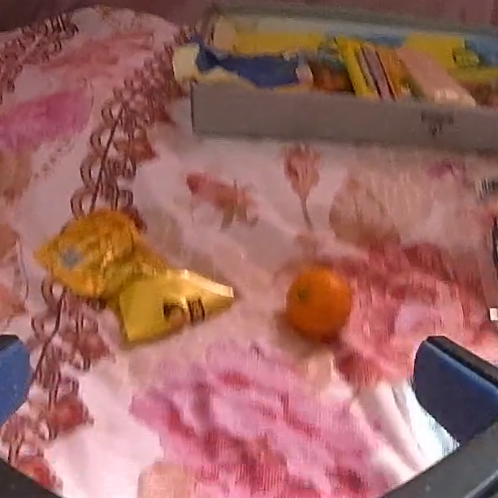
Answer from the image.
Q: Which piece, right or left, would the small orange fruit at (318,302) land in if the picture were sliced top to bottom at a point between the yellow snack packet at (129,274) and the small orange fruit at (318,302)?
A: right
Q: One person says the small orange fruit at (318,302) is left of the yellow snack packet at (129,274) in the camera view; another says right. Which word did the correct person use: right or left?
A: right
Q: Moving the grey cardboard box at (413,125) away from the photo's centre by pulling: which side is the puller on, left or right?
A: right
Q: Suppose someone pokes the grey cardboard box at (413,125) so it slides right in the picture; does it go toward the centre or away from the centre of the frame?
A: away from the centre
